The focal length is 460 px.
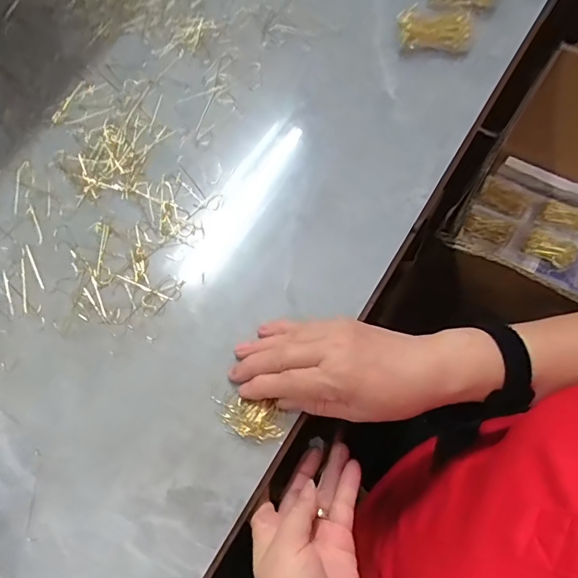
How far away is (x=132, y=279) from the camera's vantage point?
0.392m

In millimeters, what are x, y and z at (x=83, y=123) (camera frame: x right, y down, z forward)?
(-207, -163, 473)

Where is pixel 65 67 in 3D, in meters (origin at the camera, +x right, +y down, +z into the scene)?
(-0.242, -0.235, 0.516)

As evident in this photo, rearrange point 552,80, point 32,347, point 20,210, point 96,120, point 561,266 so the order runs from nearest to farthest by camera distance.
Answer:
point 32,347
point 20,210
point 96,120
point 552,80
point 561,266

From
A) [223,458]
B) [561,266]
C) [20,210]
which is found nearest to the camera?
[223,458]

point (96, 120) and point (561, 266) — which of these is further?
point (561, 266)

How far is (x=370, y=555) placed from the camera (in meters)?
0.379

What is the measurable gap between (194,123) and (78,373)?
269 millimetres

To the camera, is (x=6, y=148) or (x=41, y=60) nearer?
(x=6, y=148)

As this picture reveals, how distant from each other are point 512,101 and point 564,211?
20.3 cm

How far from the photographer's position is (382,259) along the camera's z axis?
1.352ft

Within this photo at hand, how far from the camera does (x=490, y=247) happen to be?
729 mm

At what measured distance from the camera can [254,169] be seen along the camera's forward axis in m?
0.444

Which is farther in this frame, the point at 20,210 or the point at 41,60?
the point at 41,60

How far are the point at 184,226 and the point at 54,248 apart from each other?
0.118m

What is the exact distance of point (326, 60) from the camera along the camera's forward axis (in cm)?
49.4

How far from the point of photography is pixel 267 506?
32.8 centimetres

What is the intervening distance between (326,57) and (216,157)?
15.6 centimetres

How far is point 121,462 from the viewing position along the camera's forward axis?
32.7cm

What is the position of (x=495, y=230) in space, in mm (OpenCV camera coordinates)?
(320, -87, 749)

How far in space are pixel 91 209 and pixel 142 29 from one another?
238mm

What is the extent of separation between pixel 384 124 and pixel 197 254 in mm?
223

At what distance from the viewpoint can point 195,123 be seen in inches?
18.67
